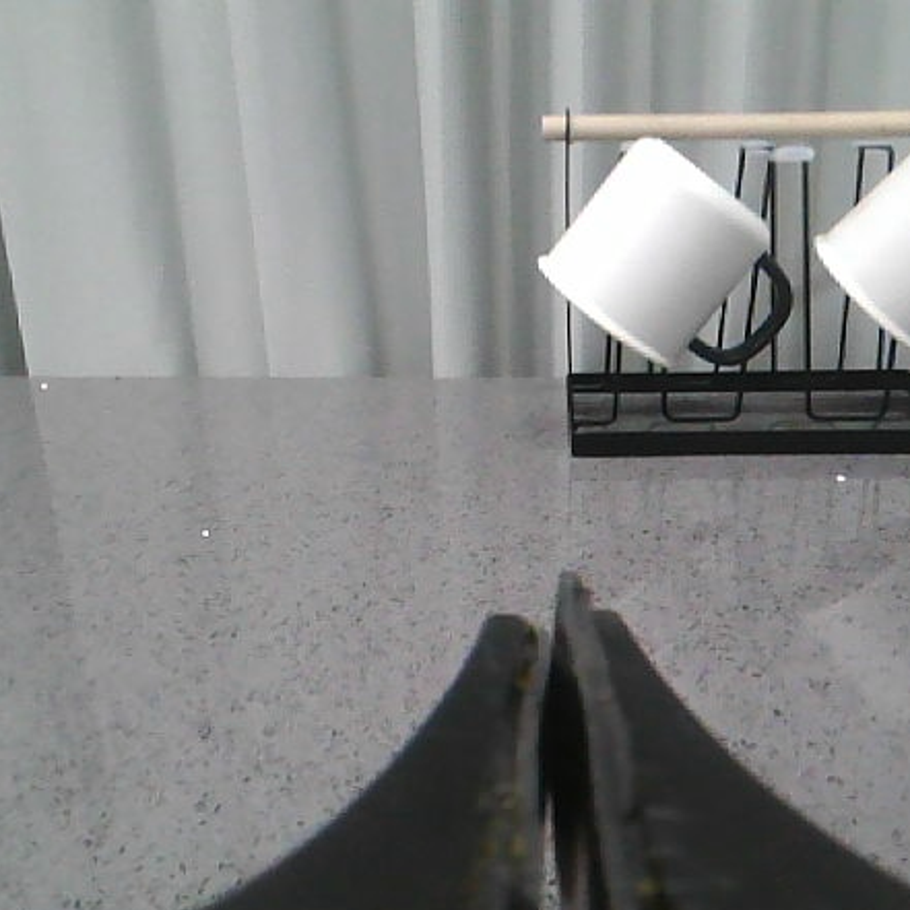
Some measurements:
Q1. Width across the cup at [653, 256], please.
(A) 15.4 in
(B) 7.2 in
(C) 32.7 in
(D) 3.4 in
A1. (D) 3.4 in

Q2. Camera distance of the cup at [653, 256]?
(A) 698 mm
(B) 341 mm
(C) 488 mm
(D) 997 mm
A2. (C) 488 mm

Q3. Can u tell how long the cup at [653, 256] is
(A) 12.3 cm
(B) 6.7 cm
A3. (A) 12.3 cm

